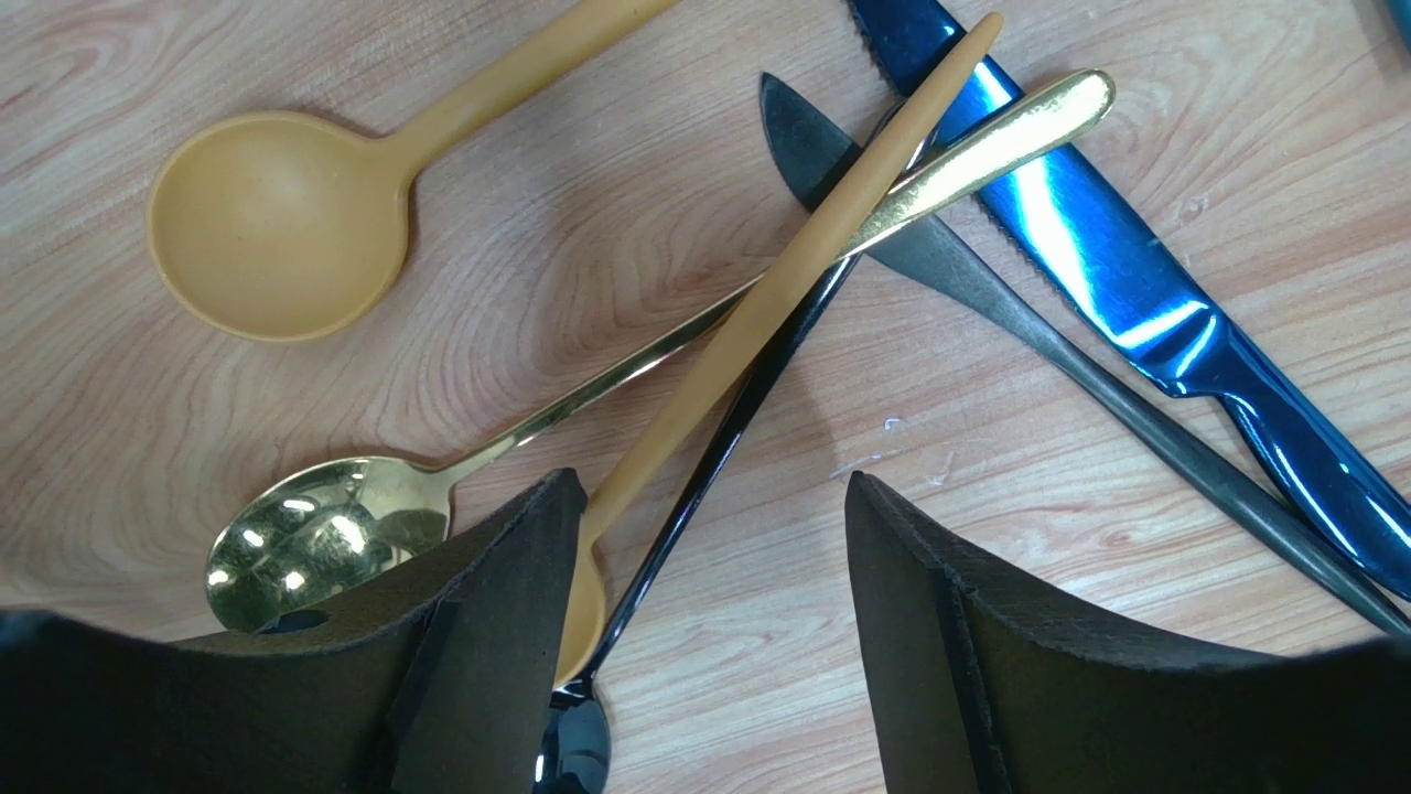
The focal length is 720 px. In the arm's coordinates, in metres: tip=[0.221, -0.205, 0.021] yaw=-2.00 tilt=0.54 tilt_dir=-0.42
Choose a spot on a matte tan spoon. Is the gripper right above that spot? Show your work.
Matte tan spoon: at (277, 202)
Going straight down, the gripper lands at: (713, 467)
Offset right in the picture ≈ -0.082 m
Offset up in the picture ≈ 0.058 m
Picture right, in the arm's axes = (cos(yaw), sin(yaw)) = (cos(-2.00), sin(-2.00)) = (-0.416, -0.909)
Picture up, in the arm's axes = (-sin(yaw), cos(yaw)) = (0.909, -0.416)
Move = offset right · picture right + offset up · picture up = -0.082 · (-0.416, -0.909) + 0.058 · (0.909, -0.416) = (0.087, 0.050) m
New position = tip + move = (0.221, -0.205) + (0.087, 0.050) = (0.308, -0.155) m
Length of the move = √(0.087² + 0.050²) = 0.100 m
Lined up (within 0.02 m)? 0.100 ≥ 0.02, so no
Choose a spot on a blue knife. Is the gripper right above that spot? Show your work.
Blue knife: at (1055, 205)
Going straight down, the gripper lands at: (713, 467)
Offset right in the picture ≈ 0.066 m
Offset up in the picture ≈ 0.058 m
Picture right, in the arm's axes = (cos(yaw), sin(yaw)) = (cos(-2.00), sin(-2.00)) = (-0.416, -0.909)
Picture up, in the arm's axes = (-sin(yaw), cos(yaw)) = (0.909, -0.416)
Move = offset right · picture right + offset up · picture up = 0.066 · (-0.416, -0.909) + 0.058 · (0.909, -0.416) = (0.025, -0.084) m
New position = tip + move = (0.221, -0.205) + (0.025, -0.084) = (0.246, -0.289) m
Length of the move = √(0.025² + (-0.084)²) = 0.088 m
Lined up (within 0.02 m)? 0.088 ≥ 0.02, so no
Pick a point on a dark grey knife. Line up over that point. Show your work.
Dark grey knife: at (923, 251)
Going straight down, the gripper lands at: (713, 467)
Offset right in the picture ≈ 0.042 m
Offset up in the picture ≈ 0.049 m
Picture right, in the arm's axes = (cos(yaw), sin(yaw)) = (cos(-2.00), sin(-2.00)) = (-0.416, -0.909)
Picture up, in the arm's axes = (-sin(yaw), cos(yaw)) = (0.909, -0.416)
Move = offset right · picture right + offset up · picture up = 0.042 · (-0.416, -0.909) + 0.049 · (0.909, -0.416) = (0.027, -0.059) m
New position = tip + move = (0.221, -0.205) + (0.027, -0.059) = (0.248, -0.264) m
Length of the move = √(0.027² + (-0.059)²) = 0.065 m
Lined up already (within 0.02 m)? 0.065 ≥ 0.02, so no
